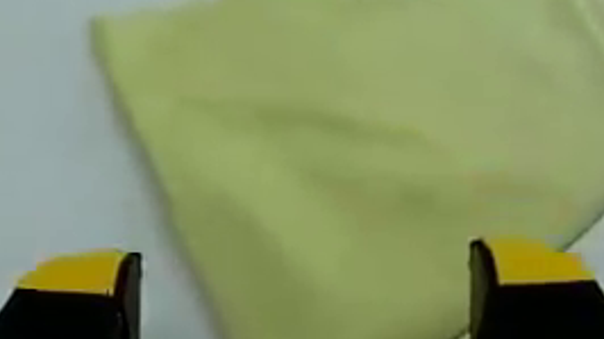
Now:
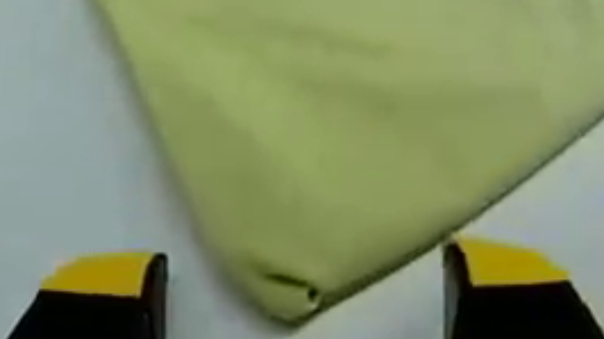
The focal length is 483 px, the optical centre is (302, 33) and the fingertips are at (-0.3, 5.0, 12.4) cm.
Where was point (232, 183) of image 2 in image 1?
[254, 283]
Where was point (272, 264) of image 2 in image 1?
out of view
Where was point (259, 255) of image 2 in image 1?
out of view
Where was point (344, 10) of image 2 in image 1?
[364, 89]
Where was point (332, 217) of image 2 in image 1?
[351, 315]
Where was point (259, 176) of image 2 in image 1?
[281, 275]
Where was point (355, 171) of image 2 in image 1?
[375, 270]
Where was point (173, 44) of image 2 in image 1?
[192, 130]
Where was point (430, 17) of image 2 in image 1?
[450, 94]
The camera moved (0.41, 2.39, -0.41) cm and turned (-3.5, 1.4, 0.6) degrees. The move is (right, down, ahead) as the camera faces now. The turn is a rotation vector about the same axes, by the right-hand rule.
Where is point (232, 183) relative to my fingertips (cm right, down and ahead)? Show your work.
In image 1: (254, 283)
Lens distortion: too large to triangulate
Depth by eye ≈ 15.2 cm
Right of the camera ≈ -2.3 cm
Down from the camera ≈ 4.9 cm
From the fingertips = (right, down, depth) − fingertips = (-2.3, 4.9, 15.2) − (-0.3, 5.0, 12.4) = (-2.0, -0.1, 2.8) cm
Is that point where the fingertips would close? no
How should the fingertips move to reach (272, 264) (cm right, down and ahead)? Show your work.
In image 1: out of view, so can't triangulate
Depth by eye ≈ 12.8 cm
Right of the camera ≈ -0.9 cm
Down from the camera ≈ 6.7 cm
From the fingertips = (right, down, depth) − fingertips = (-0.9, 6.7, 12.8) − (-0.3, 5.0, 12.4) = (-0.6, 1.7, 0.4) cm
Is that point where the fingertips would close? maybe
